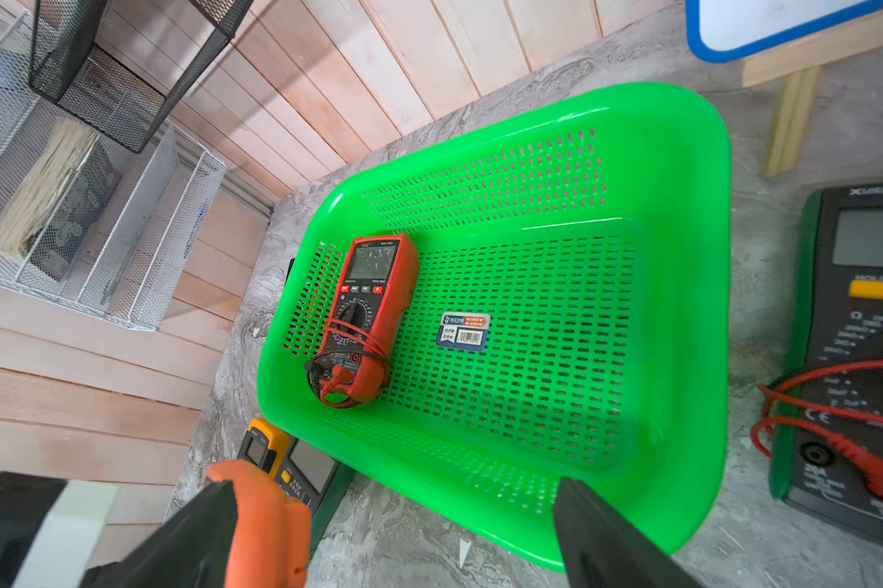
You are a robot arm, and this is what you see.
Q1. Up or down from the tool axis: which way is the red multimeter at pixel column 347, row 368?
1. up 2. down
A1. 2. down

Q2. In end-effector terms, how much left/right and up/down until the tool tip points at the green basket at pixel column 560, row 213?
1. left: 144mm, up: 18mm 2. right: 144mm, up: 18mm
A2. 2. right: 144mm, up: 18mm

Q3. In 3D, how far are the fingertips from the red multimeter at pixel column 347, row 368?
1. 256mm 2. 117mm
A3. 1. 256mm

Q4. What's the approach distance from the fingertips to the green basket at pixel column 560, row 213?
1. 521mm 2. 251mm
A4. 2. 251mm

